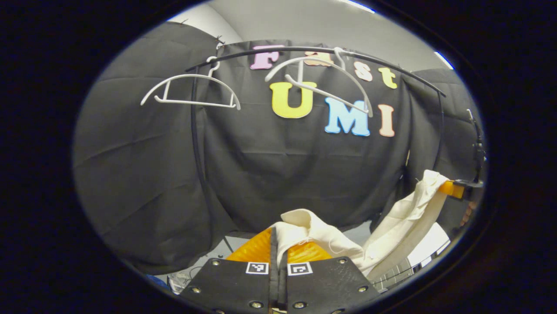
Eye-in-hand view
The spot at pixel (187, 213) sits 76 cm from the camera.
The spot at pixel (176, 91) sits 62 cm from the camera.
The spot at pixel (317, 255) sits 8 cm from the camera.
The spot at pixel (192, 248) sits 72 cm from the camera.
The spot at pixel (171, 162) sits 66 cm from the camera.
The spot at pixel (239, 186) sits 98 cm from the camera.
